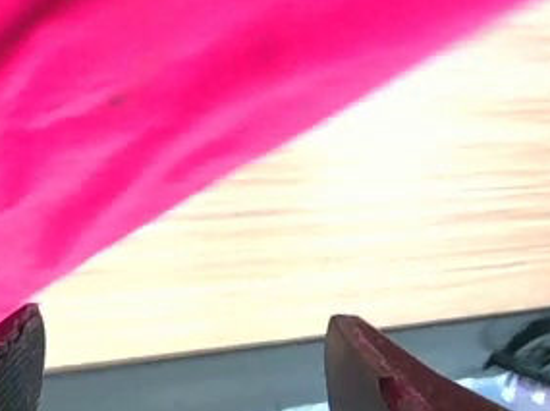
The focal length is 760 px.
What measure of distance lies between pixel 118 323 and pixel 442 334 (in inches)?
7.78

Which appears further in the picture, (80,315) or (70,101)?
(80,315)

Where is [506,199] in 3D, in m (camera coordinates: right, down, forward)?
(0.087, -0.002, 0.297)

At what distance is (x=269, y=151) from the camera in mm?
220

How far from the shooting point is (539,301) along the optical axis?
16.82 inches

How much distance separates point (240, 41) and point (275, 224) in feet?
0.32

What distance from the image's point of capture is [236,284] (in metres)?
0.30

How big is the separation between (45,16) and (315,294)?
20.2 centimetres

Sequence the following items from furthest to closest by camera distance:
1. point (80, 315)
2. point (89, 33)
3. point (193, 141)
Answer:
1. point (80, 315)
2. point (193, 141)
3. point (89, 33)

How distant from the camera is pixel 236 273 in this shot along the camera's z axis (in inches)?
11.34

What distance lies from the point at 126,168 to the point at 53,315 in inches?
3.86

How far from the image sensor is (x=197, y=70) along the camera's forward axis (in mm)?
179

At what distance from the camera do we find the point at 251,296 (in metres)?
0.31

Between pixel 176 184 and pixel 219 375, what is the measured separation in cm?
18.7

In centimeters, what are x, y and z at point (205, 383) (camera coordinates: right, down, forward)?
(-3.6, 9.2, 38.7)

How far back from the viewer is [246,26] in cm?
17.1

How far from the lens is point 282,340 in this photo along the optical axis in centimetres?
36.9

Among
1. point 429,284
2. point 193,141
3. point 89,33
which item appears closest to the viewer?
point 89,33

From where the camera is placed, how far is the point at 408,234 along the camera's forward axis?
0.981 ft

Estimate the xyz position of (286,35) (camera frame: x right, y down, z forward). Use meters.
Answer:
(0.002, -0.039, 0.178)

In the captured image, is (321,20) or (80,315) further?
(80,315)

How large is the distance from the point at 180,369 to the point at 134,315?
7.5cm
